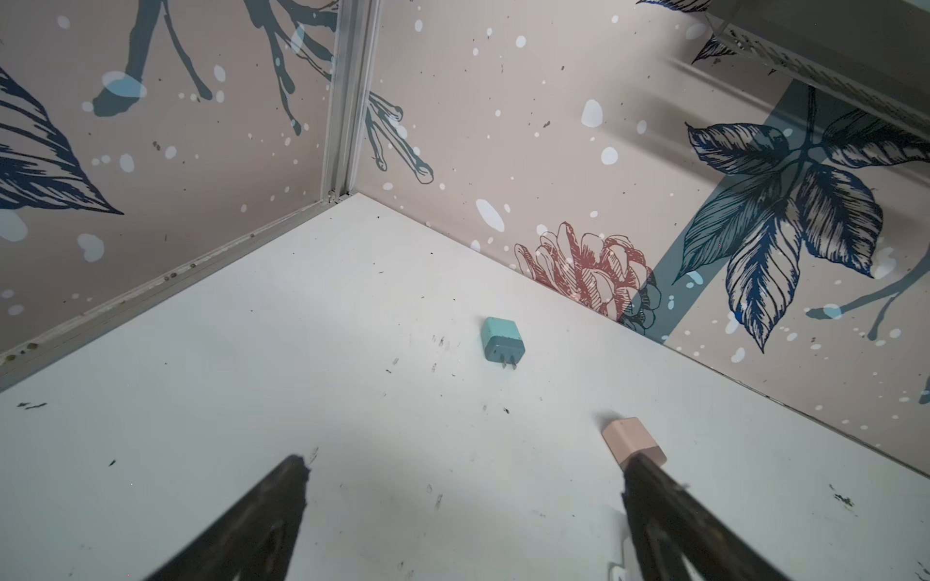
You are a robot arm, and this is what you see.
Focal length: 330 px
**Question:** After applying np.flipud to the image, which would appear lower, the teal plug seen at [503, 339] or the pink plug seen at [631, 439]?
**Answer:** the teal plug

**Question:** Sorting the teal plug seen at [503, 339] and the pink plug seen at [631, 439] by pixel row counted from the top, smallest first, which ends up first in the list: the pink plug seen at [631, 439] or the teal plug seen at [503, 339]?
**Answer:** the teal plug

